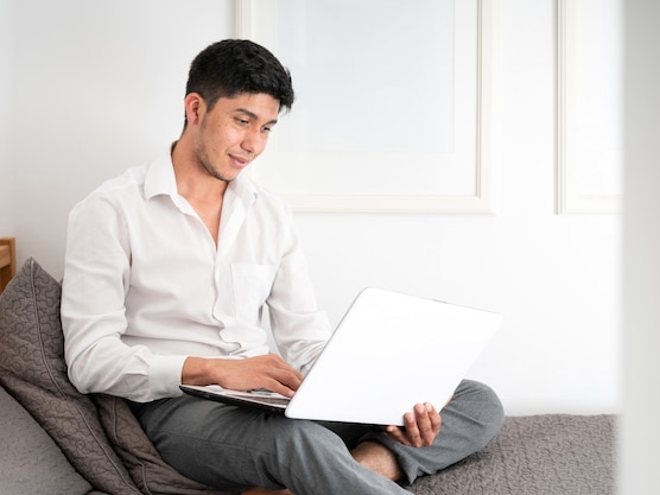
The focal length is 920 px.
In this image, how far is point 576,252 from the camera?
7.65ft

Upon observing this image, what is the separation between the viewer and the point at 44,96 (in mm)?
2246

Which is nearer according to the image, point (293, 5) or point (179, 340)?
point (179, 340)

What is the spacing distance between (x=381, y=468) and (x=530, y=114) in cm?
103

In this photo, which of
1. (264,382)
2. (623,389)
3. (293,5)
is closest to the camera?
(623,389)

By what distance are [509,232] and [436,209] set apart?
0.20 metres

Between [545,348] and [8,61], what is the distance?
1.51 m

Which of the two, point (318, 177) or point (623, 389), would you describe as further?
point (318, 177)

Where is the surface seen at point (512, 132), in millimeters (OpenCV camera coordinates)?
(455, -288, 2298)

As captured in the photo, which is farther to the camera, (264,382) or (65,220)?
(65,220)

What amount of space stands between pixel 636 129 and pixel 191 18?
6.66 feet

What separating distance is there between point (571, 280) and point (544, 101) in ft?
1.50

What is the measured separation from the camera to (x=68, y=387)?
5.43 feet

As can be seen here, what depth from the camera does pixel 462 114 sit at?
228cm

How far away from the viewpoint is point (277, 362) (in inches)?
62.1

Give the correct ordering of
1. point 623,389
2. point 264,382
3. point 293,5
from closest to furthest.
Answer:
point 623,389 < point 264,382 < point 293,5

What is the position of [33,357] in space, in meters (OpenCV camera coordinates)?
(-0.53, 0.20, 1.65)

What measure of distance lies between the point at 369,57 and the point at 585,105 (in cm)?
55

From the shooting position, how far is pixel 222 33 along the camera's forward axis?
2.25 meters

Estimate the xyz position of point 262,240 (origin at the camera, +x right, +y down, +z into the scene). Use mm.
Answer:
(-141, -15, 1928)

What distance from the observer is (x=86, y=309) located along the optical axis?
5.52ft

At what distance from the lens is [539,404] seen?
2.38 metres

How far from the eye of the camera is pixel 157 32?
2.24 meters
